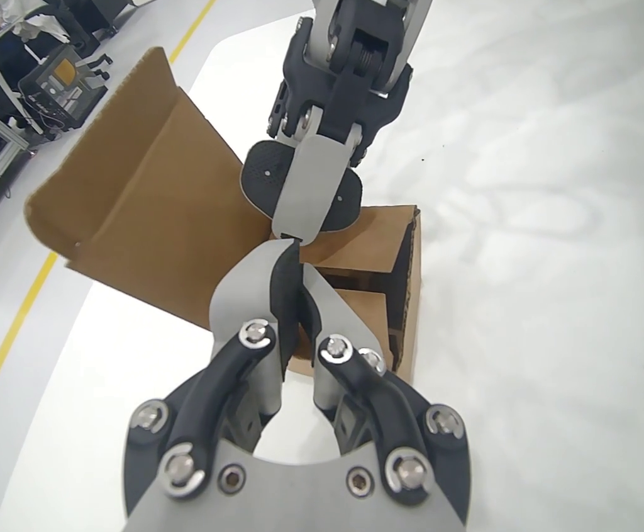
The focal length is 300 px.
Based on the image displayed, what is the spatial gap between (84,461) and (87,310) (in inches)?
5.86

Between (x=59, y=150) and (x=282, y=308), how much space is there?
9.607ft

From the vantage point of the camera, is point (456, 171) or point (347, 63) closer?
point (347, 63)

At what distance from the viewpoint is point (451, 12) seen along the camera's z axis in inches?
13.81

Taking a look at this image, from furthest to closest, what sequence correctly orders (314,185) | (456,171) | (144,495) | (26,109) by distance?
(26,109)
(456,171)
(314,185)
(144,495)

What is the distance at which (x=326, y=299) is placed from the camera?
0.108 meters

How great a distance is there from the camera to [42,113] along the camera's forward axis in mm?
2040

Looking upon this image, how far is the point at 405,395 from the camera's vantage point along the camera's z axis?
0.083 metres

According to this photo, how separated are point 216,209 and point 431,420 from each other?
0.362ft

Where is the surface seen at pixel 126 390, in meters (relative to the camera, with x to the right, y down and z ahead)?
(-0.171, 0.109, 0.243)

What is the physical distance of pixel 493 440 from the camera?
0.542 ft

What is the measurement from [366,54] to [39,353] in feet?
5.674

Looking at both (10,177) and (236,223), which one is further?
(10,177)

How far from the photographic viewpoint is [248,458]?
6.0 centimetres

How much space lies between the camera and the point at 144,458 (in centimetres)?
6.1

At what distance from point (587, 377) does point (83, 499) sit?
1.192 ft

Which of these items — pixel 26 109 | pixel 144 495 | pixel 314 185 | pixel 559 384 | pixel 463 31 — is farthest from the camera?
pixel 26 109

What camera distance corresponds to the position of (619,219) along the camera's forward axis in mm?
199

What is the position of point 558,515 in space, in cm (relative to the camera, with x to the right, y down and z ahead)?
(11.7, 12.3, 14.2)

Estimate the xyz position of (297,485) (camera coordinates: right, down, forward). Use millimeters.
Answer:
(-5, 43, 57)

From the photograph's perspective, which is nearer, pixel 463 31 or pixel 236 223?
pixel 236 223

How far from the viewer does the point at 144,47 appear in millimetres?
2532

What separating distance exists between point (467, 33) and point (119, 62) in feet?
11.364
